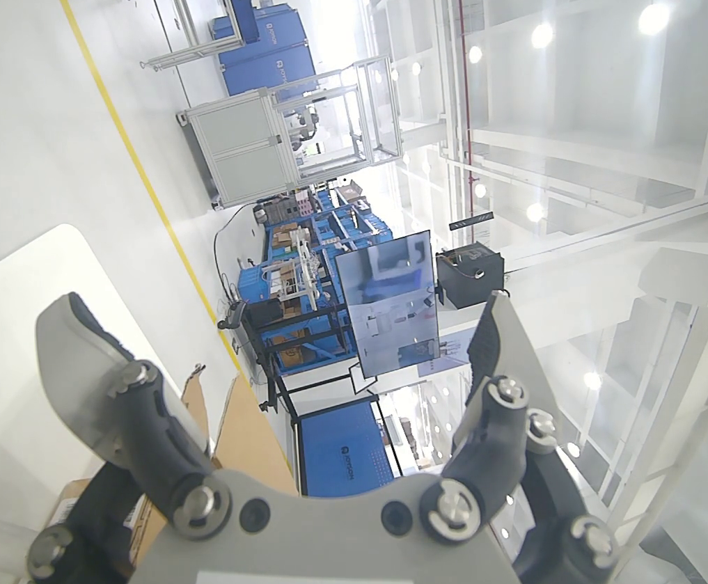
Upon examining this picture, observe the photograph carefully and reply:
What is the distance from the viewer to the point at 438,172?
722.7cm

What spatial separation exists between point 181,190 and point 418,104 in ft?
21.147

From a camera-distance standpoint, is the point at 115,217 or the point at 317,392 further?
the point at 317,392

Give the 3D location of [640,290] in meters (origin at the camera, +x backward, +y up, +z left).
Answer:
(-4.073, 0.016, -3.422)

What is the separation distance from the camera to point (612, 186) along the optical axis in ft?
14.433

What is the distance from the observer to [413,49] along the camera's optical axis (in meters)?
6.896

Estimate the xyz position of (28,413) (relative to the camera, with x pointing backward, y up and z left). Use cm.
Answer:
(-28.8, -12.0, 31.8)

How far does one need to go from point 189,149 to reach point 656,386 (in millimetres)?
5799

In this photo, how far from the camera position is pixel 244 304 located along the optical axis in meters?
2.697

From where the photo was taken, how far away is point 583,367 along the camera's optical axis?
486.3 centimetres

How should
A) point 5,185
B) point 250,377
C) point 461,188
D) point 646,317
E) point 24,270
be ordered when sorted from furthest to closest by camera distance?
point 461,188
point 646,317
point 250,377
point 5,185
point 24,270

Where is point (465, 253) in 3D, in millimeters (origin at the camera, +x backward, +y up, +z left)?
(-3946, 444, -1287)

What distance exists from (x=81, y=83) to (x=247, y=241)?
2.792 m

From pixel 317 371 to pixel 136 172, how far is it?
2493mm

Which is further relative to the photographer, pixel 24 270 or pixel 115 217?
pixel 115 217

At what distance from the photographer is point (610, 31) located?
356.3cm

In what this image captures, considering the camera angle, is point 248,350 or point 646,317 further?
point 646,317

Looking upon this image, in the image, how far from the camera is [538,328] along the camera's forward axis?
439.6cm

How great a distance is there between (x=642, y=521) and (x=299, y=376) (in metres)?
5.263

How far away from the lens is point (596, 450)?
5139mm

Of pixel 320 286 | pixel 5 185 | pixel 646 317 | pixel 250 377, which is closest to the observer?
pixel 5 185

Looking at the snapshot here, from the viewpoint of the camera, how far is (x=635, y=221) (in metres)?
4.077

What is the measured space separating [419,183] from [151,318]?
22.430 feet
